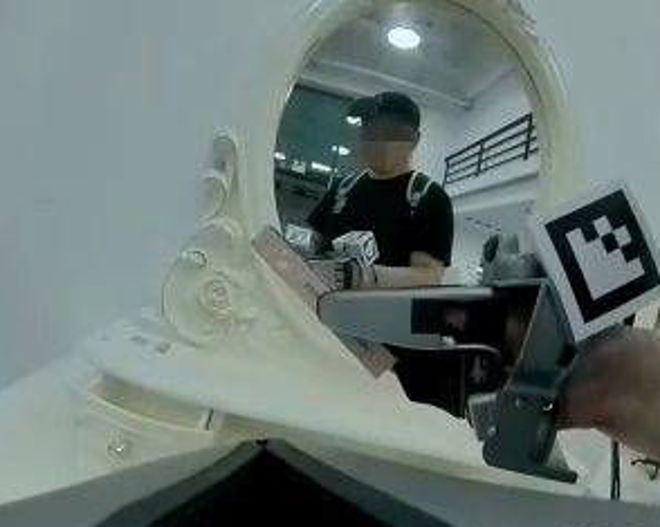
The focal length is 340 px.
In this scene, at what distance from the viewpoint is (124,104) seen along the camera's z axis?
47.1 cm

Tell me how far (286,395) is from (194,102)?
46.9 cm

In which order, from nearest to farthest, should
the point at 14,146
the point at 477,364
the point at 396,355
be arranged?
1. the point at 477,364
2. the point at 396,355
3. the point at 14,146

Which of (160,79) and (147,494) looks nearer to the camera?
(147,494)

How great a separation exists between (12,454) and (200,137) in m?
0.49

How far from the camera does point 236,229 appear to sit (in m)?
0.47

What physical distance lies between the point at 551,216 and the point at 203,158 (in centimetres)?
46.1

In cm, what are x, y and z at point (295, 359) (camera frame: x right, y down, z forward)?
(-4.9, 14.5, 49.5)

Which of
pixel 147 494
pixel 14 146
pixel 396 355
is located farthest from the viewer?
pixel 14 146

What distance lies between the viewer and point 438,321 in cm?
18.5

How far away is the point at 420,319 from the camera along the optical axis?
18.7 centimetres

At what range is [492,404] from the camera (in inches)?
7.16

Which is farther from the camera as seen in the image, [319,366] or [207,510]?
[319,366]

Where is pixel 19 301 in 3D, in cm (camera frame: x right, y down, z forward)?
(-56.3, 6.5, 45.5)

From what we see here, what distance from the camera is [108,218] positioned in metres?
0.48

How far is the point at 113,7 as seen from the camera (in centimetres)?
46.0

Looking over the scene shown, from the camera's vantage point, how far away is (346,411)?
44.3 centimetres

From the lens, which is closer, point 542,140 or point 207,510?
point 207,510

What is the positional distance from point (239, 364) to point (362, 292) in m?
0.34

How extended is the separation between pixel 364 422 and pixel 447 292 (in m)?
0.31

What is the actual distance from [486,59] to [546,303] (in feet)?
1.89

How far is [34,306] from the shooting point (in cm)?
46.0

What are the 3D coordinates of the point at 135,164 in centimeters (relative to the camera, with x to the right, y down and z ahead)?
(-30.6, -16.6, 47.8)
